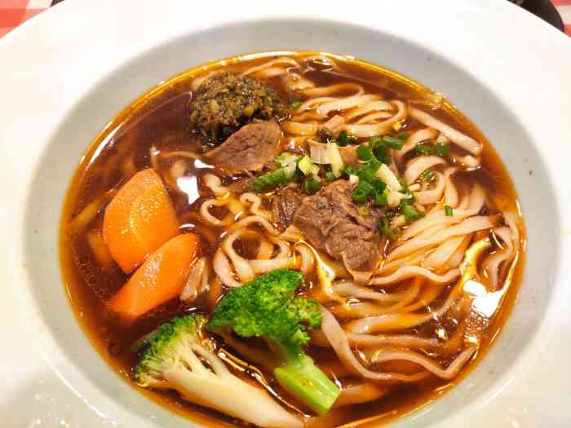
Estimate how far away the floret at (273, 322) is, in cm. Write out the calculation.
Edge pixels: (220, 299), (339, 395)
True size: about 5.6 cm
Size in the image = sqrt((339 - 220)^2 + (395 - 299)^2) = 153 px
Focal length: about 410 px
Depth = focal length * true size / size in the image = 410 * 5.6 / 153 = 15.0 cm
